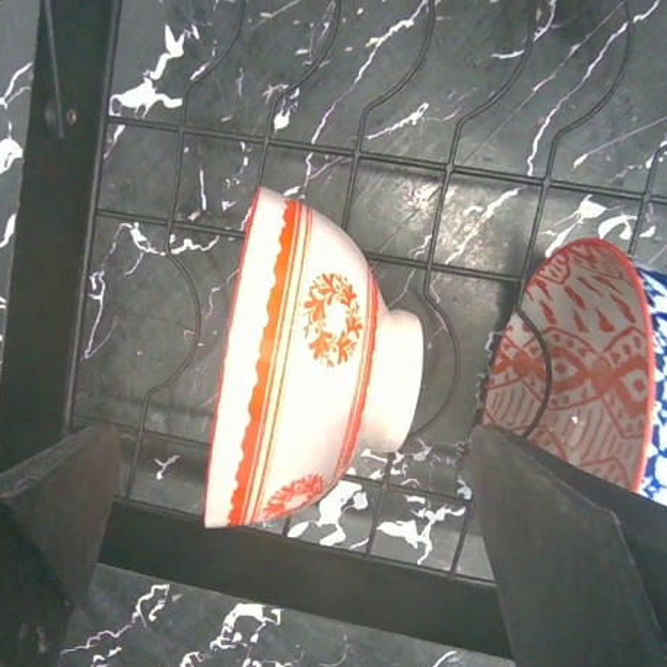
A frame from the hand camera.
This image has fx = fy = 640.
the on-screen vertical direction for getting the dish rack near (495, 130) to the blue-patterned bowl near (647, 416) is down
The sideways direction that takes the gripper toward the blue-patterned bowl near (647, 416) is right.
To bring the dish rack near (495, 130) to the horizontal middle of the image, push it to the left.
